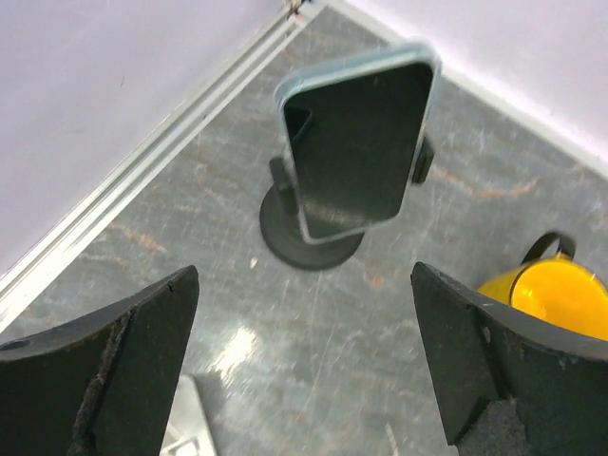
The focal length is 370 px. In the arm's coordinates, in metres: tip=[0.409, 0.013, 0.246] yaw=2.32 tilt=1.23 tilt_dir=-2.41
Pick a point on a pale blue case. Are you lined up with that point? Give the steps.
Pale blue case: at (356, 153)
Going straight down, the gripper lands at: (295, 329)
Gap right in the image ≈ 0.027 m
Gap up in the image ≈ 0.070 m
Image right, in the arm's axes = (cos(yaw), sin(yaw)) = (cos(2.32), sin(2.32)) = (-0.681, 0.732)
Image up, in the arm's axes = (-sin(yaw), cos(yaw)) = (-0.732, -0.681)
Move = gap right * image right + gap up * image up = 0.027 * (-0.681, 0.732) + 0.070 * (-0.732, -0.681) = (-0.070, -0.028) m
New position = tip + move = (0.409, 0.013) + (-0.070, -0.028) = (0.339, -0.015) m
Length of the move = sqrt((-0.070)^2 + (-0.028)^2) = 0.075 m
Lined up (within 0.02 m)? 0.075 >= 0.02, so no
